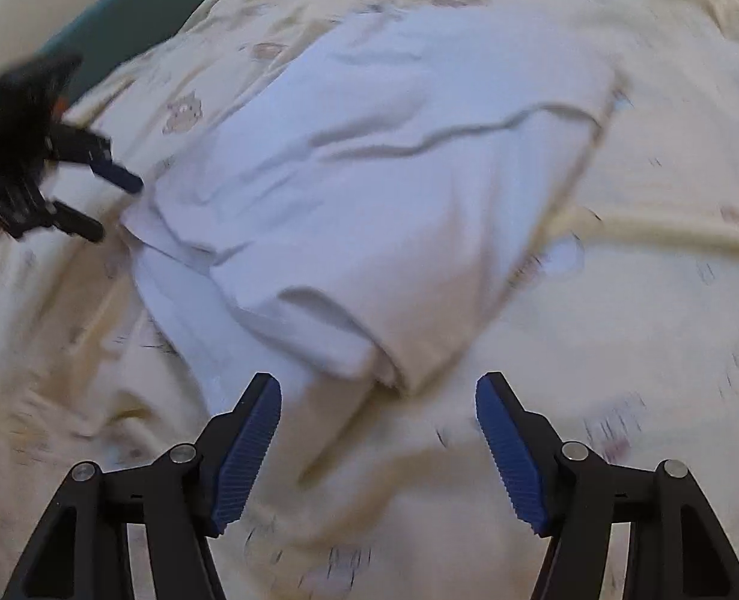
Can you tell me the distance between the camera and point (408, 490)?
134mm

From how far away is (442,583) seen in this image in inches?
4.40

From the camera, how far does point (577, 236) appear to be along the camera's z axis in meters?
0.156

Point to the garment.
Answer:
(375,168)

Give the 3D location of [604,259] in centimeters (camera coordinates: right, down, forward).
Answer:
(11.1, -1.8, 14.8)

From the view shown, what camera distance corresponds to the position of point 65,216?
200 millimetres

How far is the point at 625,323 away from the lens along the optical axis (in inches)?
5.21

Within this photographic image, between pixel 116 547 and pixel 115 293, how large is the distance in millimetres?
236

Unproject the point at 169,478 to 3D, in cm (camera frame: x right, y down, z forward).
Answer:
(-4.2, 3.9, 6.4)

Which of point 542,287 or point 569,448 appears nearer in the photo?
point 569,448

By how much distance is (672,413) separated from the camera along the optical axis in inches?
4.24

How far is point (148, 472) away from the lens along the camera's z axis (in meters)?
0.064

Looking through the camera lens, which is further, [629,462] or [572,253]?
[572,253]

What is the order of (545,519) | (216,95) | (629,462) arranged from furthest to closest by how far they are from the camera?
(216,95) → (629,462) → (545,519)

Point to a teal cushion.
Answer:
(134, 18)

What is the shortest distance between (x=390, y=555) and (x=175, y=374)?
150 millimetres

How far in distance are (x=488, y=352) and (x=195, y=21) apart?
2.312ft

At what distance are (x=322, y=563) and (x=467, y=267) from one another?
0.480 feet

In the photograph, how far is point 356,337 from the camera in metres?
0.143
